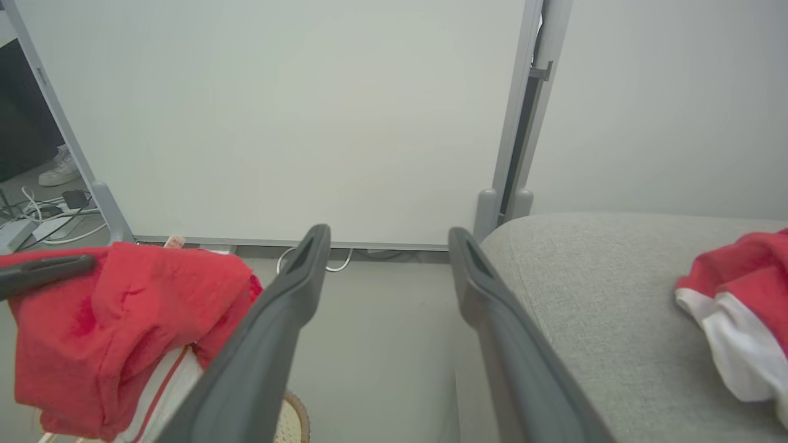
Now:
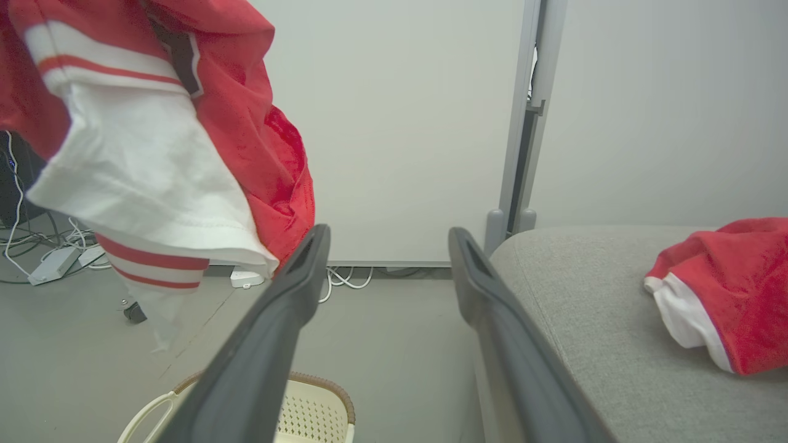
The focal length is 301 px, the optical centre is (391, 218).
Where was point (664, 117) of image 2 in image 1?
[686, 88]
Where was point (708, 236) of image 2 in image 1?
[780, 243]
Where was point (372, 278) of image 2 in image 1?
[350, 260]
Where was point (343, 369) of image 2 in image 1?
[312, 363]
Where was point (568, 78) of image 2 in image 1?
[581, 35]
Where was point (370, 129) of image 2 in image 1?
[345, 90]
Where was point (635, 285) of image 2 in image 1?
[662, 297]
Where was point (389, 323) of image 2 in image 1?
[366, 311]
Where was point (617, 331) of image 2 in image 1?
[642, 365]
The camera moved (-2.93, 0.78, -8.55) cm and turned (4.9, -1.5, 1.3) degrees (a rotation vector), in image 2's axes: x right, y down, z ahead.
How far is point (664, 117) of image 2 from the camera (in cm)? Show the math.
In image 1: (686, 88)
Lens distortion: too large to triangulate
Estimated depth ≈ 62.1 cm
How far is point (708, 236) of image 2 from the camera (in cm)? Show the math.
In image 1: (780, 243)
Lens distortion: too large to triangulate
Estimated depth ≈ 24.4 cm
